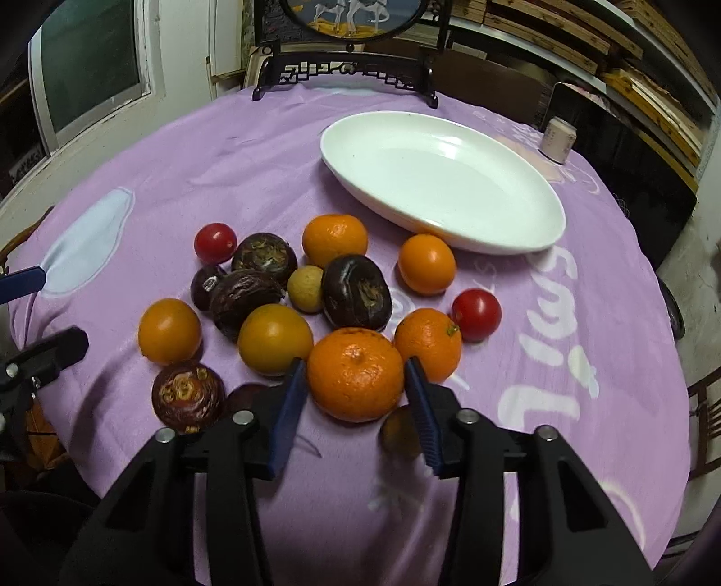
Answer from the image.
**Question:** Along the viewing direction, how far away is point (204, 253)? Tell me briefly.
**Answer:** Looks like 0.161 m.

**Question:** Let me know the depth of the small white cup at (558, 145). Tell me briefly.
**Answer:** Approximately 0.375 m.

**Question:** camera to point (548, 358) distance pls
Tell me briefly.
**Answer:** Somewhere near 0.151 m.

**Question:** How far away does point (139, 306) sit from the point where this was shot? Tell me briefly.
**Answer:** It's 0.145 m away.

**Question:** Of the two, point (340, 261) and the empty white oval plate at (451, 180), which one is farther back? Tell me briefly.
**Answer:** The empty white oval plate at (451, 180) is the farther one.

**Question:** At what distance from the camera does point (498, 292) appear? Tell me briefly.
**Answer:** Roughly 0.184 m.

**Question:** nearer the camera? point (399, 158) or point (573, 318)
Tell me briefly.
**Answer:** Should be point (573, 318).

